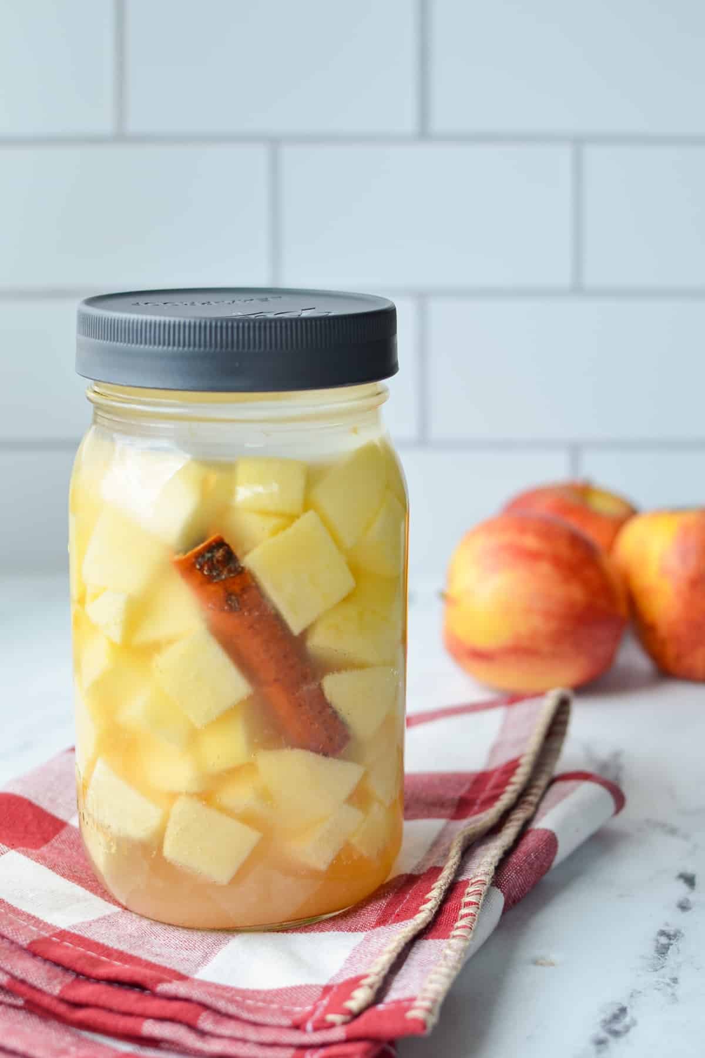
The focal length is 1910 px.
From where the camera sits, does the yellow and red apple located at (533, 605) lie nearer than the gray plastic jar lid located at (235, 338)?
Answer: no
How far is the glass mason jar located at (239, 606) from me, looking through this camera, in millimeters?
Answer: 539mm
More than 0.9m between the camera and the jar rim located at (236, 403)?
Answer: no
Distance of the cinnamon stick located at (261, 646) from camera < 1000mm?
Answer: yes
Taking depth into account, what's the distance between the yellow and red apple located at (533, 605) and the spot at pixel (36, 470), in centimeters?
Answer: 34.4cm
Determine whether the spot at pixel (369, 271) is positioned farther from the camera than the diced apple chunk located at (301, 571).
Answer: yes
